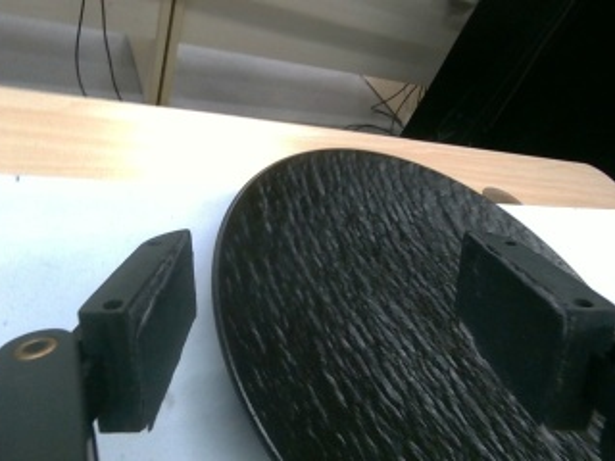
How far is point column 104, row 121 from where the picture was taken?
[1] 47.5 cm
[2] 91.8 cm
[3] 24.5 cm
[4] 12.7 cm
[3] 24.5 cm
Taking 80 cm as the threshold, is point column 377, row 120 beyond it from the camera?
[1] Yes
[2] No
[1] Yes
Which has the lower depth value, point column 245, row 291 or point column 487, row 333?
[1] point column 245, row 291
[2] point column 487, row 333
[2] point column 487, row 333
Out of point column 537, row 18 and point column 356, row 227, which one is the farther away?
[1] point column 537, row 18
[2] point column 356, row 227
[1] point column 537, row 18
